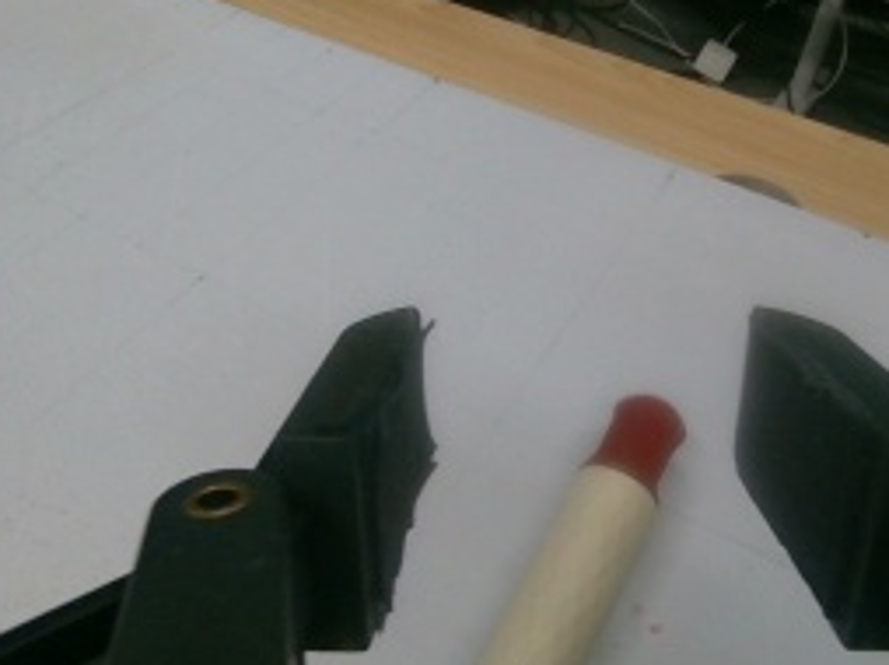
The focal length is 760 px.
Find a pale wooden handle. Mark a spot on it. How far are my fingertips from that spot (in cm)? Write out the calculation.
Where the fingertips would meet: at (583, 390), depth ≈ 11.2 cm
Pale wooden handle: at (554, 610), depth ≈ 17.5 cm
Forward = object depth − fingertip depth = 17.5 − 11.2 = 6.3 cm
Right of the fingertips ≈ -0.2 cm
Down from the fingertips ≈ 5.4 cm
Straight-line distance = √(forward² + right² + down²) = √(6.3² + (-0.2)² + 5.4²) = 8.3 cm
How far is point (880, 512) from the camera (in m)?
0.07
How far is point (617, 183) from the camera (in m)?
0.31
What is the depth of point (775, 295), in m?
0.27
